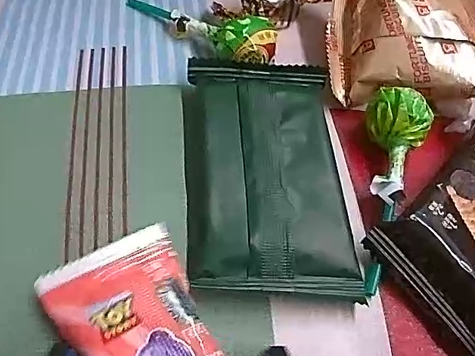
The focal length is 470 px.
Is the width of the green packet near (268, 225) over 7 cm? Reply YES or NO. NO
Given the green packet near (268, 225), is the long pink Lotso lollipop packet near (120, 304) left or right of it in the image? left
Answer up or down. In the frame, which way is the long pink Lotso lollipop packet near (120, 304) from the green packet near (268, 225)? down
